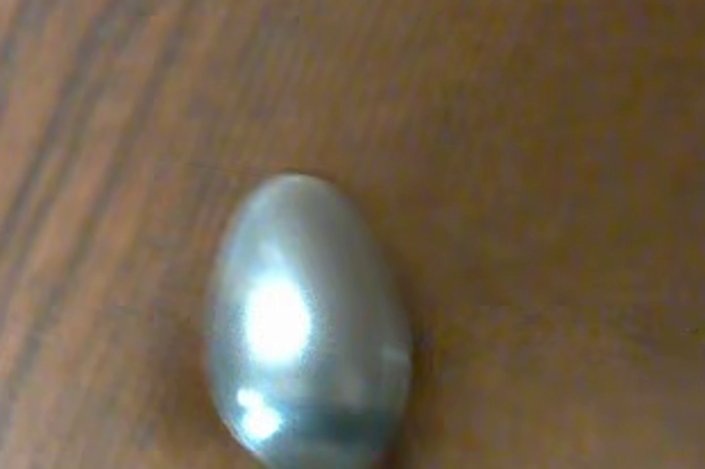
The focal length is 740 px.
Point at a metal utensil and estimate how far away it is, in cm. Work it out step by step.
Position in the image: (307, 313)
Endpoints: (230, 430), (395, 430)
Size in the image = 395 − 230 = 165 px
Physical size ≈ 2.7 cm
Depth = focal length × physical size / size in the image = 740 × 2.7 / 165 = 12.1 cm
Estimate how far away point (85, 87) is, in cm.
11.1
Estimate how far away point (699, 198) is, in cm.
12.6
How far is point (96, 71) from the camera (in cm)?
11.1
